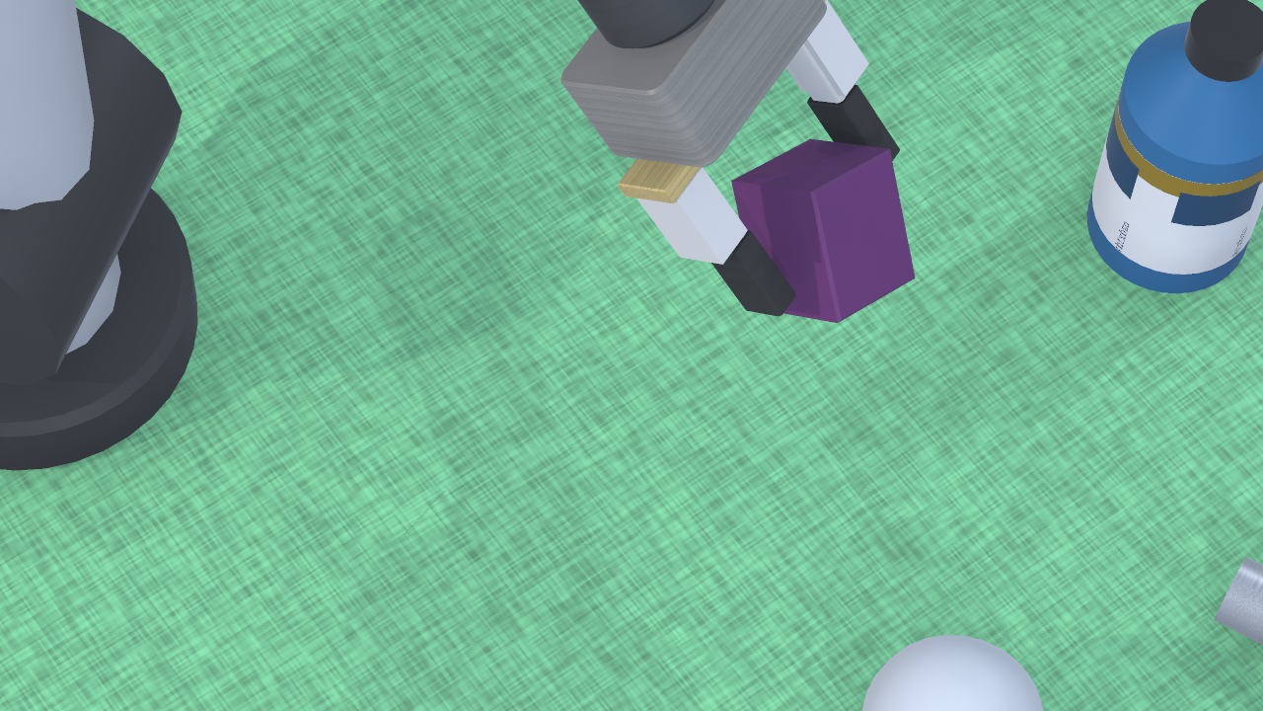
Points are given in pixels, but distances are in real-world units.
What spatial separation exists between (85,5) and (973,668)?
48.0 centimetres

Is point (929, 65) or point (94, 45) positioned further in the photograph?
point (929, 65)

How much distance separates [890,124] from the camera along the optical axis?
1394 millimetres

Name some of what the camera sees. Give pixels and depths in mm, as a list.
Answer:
- bottle [1184,153]: 1276 mm

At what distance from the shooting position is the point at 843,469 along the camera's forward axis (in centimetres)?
131.4

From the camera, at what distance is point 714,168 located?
4.529ft

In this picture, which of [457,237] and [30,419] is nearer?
[30,419]

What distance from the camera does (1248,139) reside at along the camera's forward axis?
50.15 inches

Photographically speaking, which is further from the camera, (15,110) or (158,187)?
(158,187)

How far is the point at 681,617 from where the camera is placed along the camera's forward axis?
1.280 meters

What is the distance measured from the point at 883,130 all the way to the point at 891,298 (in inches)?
11.15

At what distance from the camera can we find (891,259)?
1070 millimetres

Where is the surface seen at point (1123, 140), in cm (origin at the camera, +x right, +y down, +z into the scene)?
(18.9, -8.2, 130.2)

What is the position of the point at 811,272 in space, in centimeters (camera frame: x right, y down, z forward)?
(5.6, -2.6, 105.8)

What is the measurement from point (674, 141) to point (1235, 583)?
1.209 ft

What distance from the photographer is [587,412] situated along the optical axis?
1.323 m

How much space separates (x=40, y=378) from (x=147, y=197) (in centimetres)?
11.3

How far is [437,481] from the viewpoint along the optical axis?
130.5 centimetres
